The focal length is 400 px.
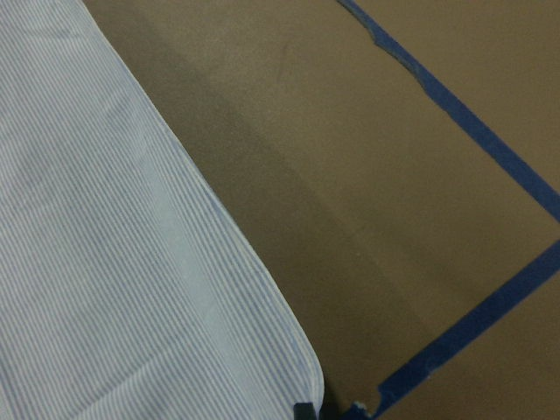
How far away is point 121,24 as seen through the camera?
10.27 inches

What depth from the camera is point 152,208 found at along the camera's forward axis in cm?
22.0

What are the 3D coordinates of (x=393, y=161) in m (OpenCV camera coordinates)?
(0.057, -0.024, 0.207)

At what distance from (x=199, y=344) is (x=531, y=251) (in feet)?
0.53

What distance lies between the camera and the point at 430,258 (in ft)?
0.63

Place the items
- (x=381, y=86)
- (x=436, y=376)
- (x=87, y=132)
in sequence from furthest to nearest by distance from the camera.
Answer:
(x=87, y=132)
(x=381, y=86)
(x=436, y=376)

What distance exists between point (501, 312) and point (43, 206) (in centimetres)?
24.5

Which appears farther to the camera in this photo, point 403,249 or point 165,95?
point 165,95

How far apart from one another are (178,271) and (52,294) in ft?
0.23

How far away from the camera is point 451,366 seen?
0.18m

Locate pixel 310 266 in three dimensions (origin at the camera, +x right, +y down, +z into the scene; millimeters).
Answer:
(14, 29, 200)

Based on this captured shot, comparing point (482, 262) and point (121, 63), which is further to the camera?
point (121, 63)

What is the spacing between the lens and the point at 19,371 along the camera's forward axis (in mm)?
207

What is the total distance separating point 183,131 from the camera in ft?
0.76

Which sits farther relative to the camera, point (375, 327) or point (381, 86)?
point (381, 86)

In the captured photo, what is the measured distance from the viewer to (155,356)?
198 mm

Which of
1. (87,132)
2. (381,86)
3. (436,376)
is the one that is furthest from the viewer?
(87,132)

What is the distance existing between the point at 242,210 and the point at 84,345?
0.11m

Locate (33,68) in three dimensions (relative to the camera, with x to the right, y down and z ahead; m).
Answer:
(-0.160, -0.090, 0.260)

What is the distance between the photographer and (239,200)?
21.5cm

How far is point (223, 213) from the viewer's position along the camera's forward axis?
0.677 ft

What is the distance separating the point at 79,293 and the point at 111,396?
0.182 ft

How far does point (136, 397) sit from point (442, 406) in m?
0.14
